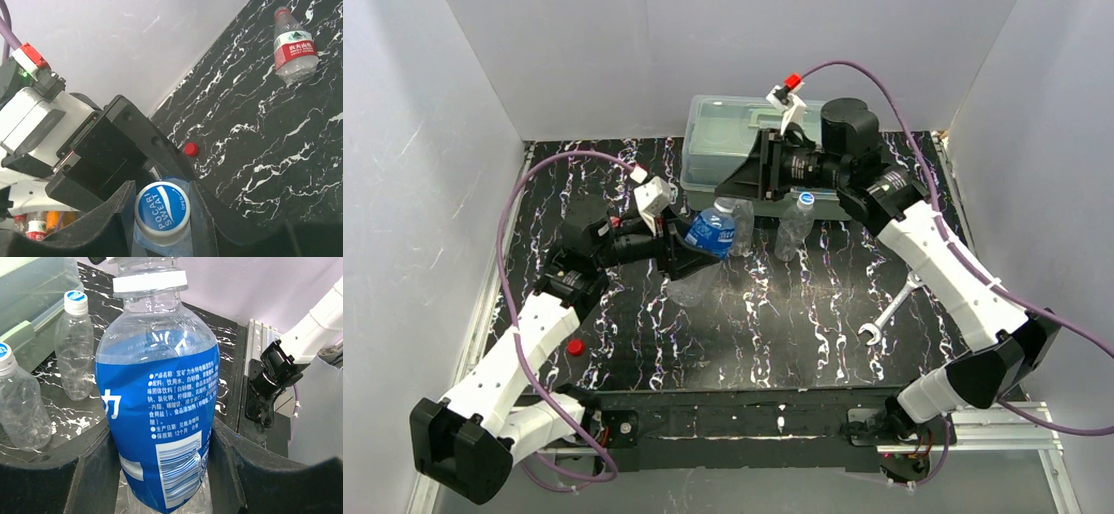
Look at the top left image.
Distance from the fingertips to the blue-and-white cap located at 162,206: 2.1 cm.
